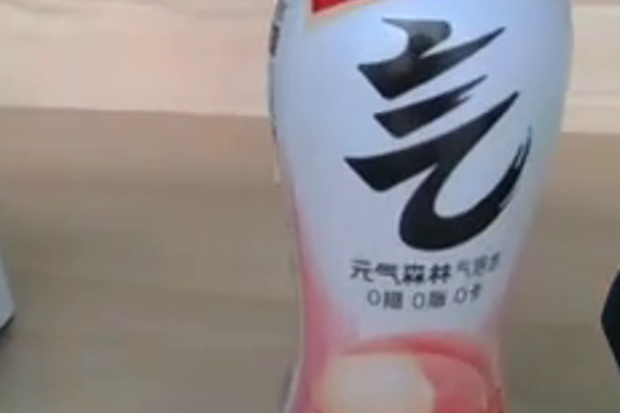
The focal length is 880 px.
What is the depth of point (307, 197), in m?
0.202
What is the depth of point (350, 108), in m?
0.181
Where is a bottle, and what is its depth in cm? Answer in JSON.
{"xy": [420, 38], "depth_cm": 16.8}
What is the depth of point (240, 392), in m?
0.339
